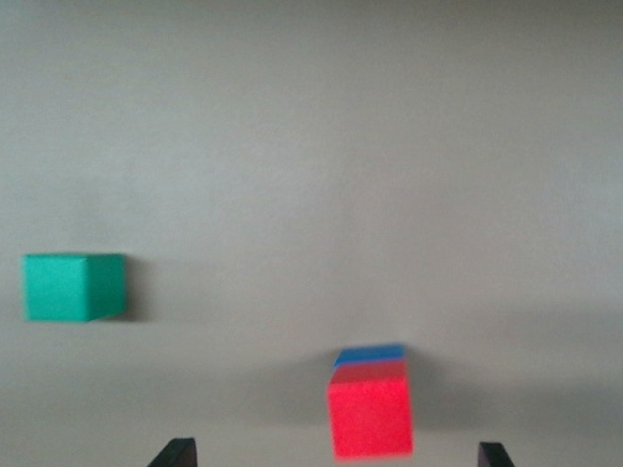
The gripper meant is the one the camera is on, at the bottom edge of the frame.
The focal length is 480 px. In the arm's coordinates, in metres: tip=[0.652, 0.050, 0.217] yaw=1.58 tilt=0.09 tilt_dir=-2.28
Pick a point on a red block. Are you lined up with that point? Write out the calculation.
Red block: pixel (366, 392)
Where the gripper would land: (377, 339)
Offset right in the picture: about -0.001 m
Offset up in the picture: about -0.016 m
Picture right, in the arm's axes = (cos(yaw), sin(yaw)) = (cos(1.58), sin(1.58)) = (-0.009, 1.000)
Picture up, in the arm's axes = (-sin(yaw), cos(yaw)) = (-1.000, -0.009)
Move = offset right * picture right + offset up * picture up = -0.001 * (-0.009, 1.000) + (-0.016) * (-1.000, -0.009) = (0.016, -0.001) m
New position = tip + move = (0.652, 0.050) + (0.016, -0.001) = (0.668, 0.049) m
Distance to move = sqrt(0.016^2 + (-0.001)^2) = 0.016 m
Lined up (within 0.02 m)? 0.016 < 0.02, so yes
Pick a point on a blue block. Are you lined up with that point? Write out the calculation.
Blue block: pixel (386, 351)
Where the gripper would land: (377, 339)
Offset right in the picture: about 0.008 m
Offset up in the picture: about -0.006 m
Picture right, in the arm's axes = (cos(yaw), sin(yaw)) = (cos(1.58), sin(1.58)) = (-0.009, 1.000)
Picture up, in the arm's axes = (-sin(yaw), cos(yaw)) = (-1.000, -0.009)
Move = offset right * picture right + offset up * picture up = 0.008 * (-0.009, 1.000) + (-0.006) * (-1.000, -0.009) = (0.006, 0.008) m
New position = tip + move = (0.652, 0.050) + (0.006, 0.008) = (0.658, 0.058) m
Distance to move = sqrt(0.006^2 + 0.008^2) = 0.010 m
Lined up (within 0.02 m)? 0.010 < 0.02, so yes
